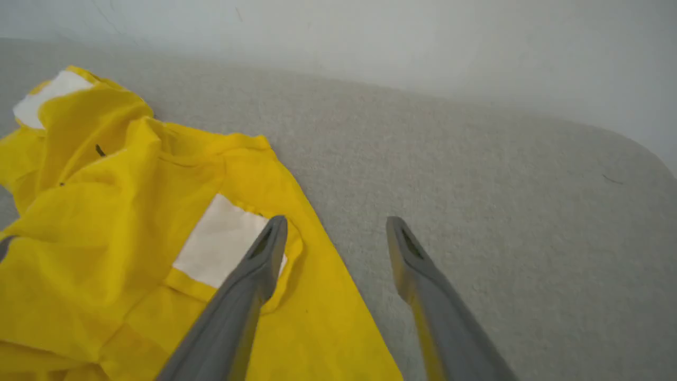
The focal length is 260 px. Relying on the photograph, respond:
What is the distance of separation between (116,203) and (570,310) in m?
0.292

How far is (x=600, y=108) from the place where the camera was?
357 millimetres

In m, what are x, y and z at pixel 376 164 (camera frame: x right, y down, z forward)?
(0.032, -0.039, 0.220)

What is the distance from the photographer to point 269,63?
42.7cm

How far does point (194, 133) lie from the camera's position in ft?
0.689

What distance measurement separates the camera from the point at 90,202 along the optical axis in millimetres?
151

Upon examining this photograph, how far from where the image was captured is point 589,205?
0.668 feet

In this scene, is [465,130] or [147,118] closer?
[147,118]

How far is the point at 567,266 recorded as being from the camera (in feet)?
0.586

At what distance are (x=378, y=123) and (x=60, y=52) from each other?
42.4 cm

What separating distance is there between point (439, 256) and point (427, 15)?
12.15 inches

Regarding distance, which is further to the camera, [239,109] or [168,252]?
[239,109]

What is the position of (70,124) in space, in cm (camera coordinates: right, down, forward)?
(-19.6, -6.3, 18.2)

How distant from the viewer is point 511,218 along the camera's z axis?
0.654 feet

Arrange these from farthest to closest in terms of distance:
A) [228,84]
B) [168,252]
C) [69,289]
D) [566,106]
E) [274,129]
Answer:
[566,106] → [228,84] → [274,129] → [168,252] → [69,289]

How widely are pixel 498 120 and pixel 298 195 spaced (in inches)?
8.63

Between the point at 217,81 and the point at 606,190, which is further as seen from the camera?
the point at 217,81

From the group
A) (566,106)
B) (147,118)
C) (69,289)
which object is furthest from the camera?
(566,106)

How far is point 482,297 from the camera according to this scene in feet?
0.552

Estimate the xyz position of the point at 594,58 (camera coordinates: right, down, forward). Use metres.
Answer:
(0.319, -0.190, 0.309)

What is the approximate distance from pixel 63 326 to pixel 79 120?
156mm

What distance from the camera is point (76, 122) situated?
185 mm

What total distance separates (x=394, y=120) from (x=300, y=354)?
0.214 metres
